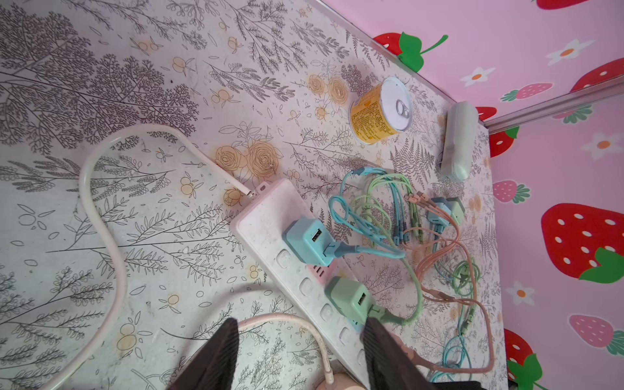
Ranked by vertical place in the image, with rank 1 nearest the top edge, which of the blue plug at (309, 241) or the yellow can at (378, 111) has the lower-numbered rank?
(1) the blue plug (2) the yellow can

2

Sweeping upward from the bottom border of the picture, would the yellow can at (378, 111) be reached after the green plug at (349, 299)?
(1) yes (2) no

1

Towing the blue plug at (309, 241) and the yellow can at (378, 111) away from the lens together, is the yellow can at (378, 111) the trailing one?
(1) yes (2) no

2

